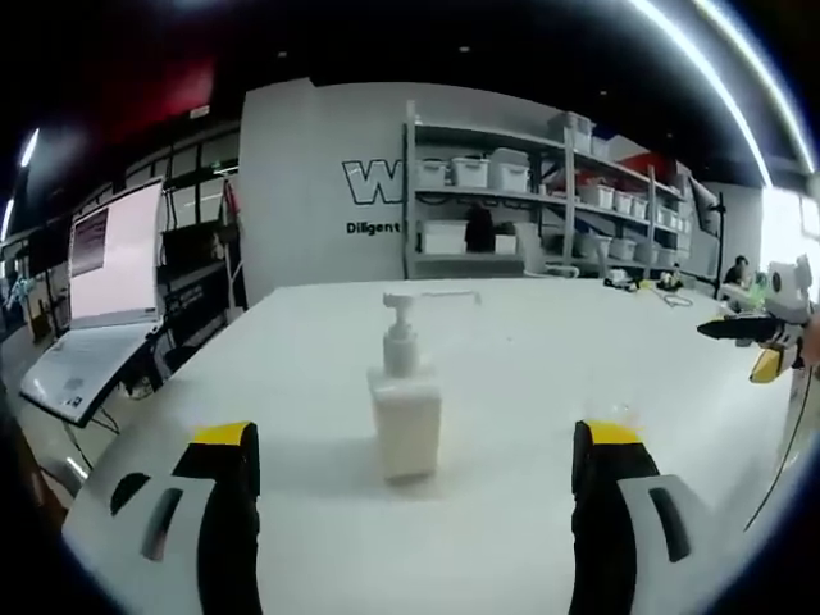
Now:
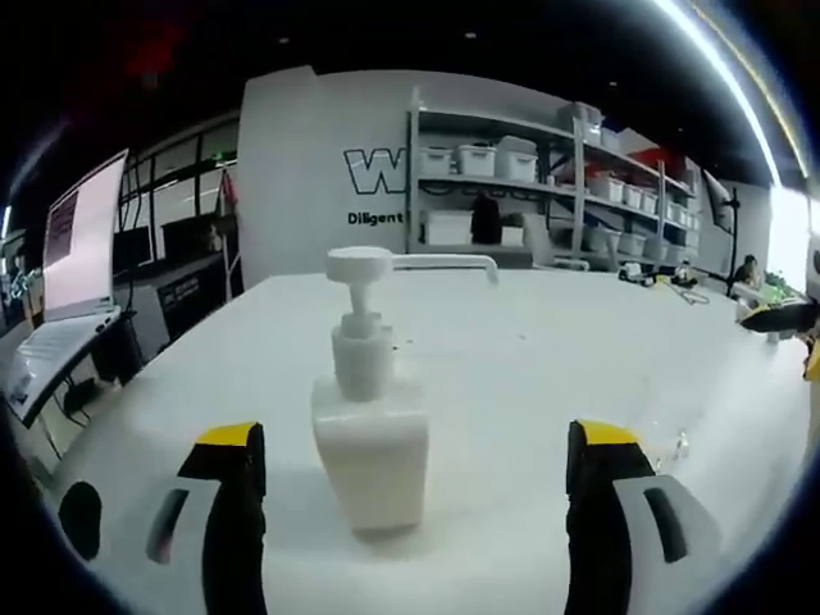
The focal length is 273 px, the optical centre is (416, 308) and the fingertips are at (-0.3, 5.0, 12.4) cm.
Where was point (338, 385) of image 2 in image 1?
[386, 368]
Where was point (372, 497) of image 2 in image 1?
[404, 445]
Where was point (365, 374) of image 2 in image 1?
[403, 361]
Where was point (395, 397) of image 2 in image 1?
[420, 375]
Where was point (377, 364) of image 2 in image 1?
[410, 355]
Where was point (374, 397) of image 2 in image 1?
[408, 375]
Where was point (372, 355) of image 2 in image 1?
[407, 350]
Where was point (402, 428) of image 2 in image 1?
[426, 393]
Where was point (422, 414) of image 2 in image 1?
[437, 386]
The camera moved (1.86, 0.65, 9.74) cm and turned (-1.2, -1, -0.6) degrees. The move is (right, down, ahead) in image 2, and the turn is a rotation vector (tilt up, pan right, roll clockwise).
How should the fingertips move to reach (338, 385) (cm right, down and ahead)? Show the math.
In image 1: (386, 368)
Lens distortion: small
With the camera's turn undone = (386, 368) rotated by (1.2, 1, 0.6) degrees = (390, 362)
Parallax in x = 390 - 338 = 52 px
Pixels from centre = 390 - 416 = -26 px
Depth = (focal length * move right - pixels from centre * move ahead) / parallax = (273 * 1.86 - (-26) * 9.74) / 52 = (507.78 - (-253.24)) / 52 = 761.02 / 52 = 14.6 cm
Right of the camera: about -4.4 cm
Down from the camera: about 4.3 cm
From the fingertips = (right, down, depth) - fingertips = (-4.4, 4.3, 14.6) - (-0.3, 5.0, 12.4) = (-4.1, -0.7, 2.2) cm
Would the fingertips close on that exact spot? no
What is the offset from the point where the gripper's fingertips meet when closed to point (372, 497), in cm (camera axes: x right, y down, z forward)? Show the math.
In image 1: (404, 445)
Lens distortion: too large to triangulate
Depth: about 13.9 cm
Right of the camera: about -2.8 cm
Down from the camera: about 11.9 cm
From the fingertips = (right, down, depth) - fingertips = (-2.8, 11.9, 13.9) - (-0.3, 5.0, 12.4) = (-2.5, 6.9, 1.5) cm
Would the fingertips close on that exact spot? no
